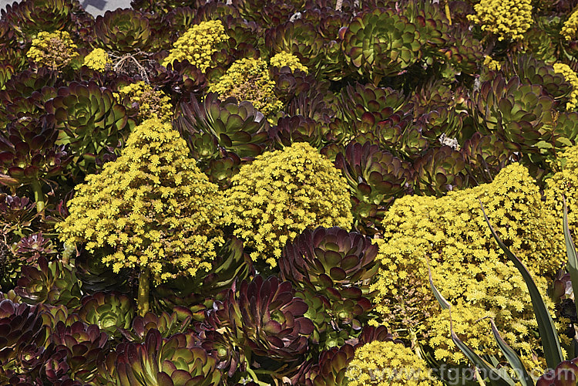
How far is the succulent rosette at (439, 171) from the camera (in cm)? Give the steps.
Opposite edges: (413, 166), (465, 166)
Physical size: about 29.2 cm
Size in the image = 465 - 413 = 52 px
Focal length: about 440 px
Depth = focal length * physical size / size in the image = 440 * 29.2 / 52 = 247.1 cm
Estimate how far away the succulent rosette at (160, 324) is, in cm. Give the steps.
Opposite edges: (118, 330), (192, 318)
Physical size: about 29.0 cm
Size in the image = sqrt((192 - 118)^2 + (330 - 318)^2) = 75 px
Depth = focal length * physical size / size in the image = 440 * 29.0 / 75 = 170.1 cm
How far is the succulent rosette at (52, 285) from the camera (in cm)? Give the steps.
Opposite edges: (13, 290), (81, 290)
Physical size: about 29.2 cm
Size in the image = 81 - 13 = 68 px
Depth = focal length * physical size / size in the image = 440 * 29.2 / 68 = 188.9 cm
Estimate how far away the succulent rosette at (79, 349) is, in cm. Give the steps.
Opposite edges: (49, 346), (107, 346)
Physical size: about 21.0 cm
Size in the image = 107 - 49 = 58 px
Depth = focal length * physical size / size in the image = 440 * 21.0 / 58 = 159.3 cm
